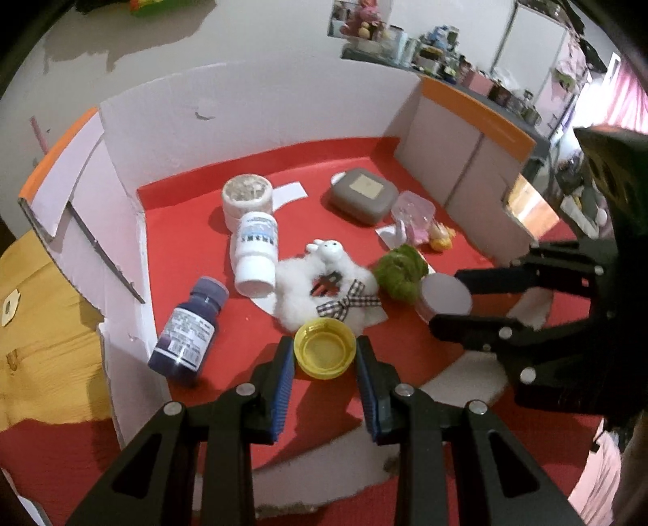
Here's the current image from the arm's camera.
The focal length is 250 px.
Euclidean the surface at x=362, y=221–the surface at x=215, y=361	5.7 inches
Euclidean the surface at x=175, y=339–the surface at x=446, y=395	5.2 inches
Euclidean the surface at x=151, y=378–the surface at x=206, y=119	6.8 inches
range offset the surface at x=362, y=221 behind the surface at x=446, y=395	3.5 inches
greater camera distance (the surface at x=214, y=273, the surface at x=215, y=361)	the surface at x=214, y=273
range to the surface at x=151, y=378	4.1 inches
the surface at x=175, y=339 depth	3.8 inches
